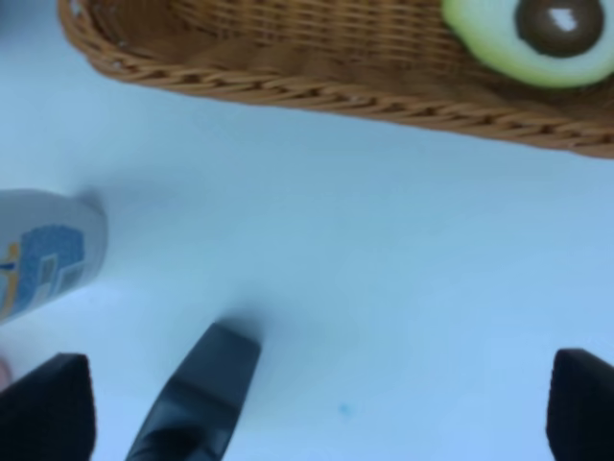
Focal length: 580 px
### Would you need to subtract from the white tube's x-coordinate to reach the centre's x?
No.

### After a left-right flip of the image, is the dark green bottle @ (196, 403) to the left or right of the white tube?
Left.

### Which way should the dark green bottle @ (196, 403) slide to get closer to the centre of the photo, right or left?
Right.

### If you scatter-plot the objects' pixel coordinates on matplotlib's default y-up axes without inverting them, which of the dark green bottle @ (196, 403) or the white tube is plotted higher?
The dark green bottle.

